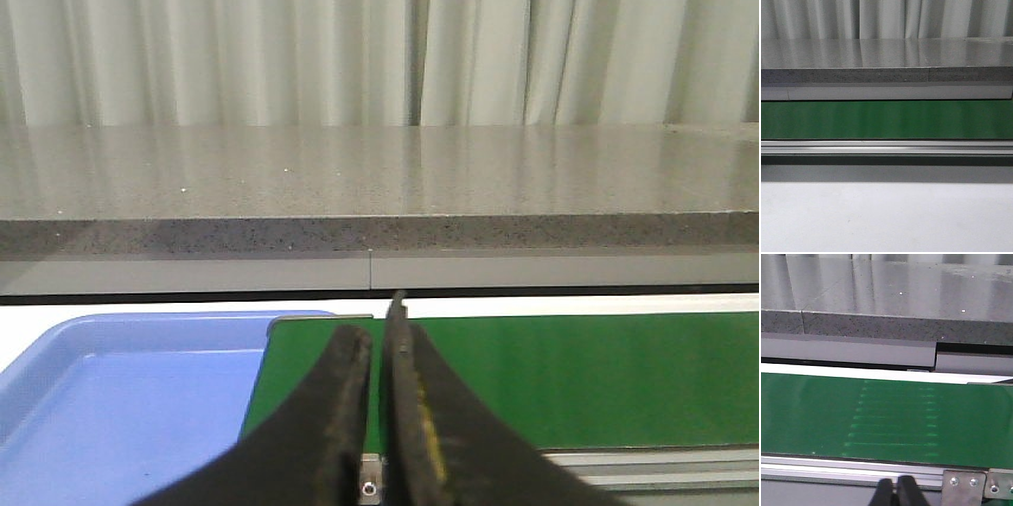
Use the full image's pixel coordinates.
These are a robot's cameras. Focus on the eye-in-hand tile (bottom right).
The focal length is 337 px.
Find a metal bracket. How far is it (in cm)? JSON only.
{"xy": [964, 498], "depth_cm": 28.0}
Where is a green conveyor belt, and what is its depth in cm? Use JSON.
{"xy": [882, 419], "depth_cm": 32.6}
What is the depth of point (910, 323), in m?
0.54
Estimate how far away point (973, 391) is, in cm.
37.9
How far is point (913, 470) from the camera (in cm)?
27.4
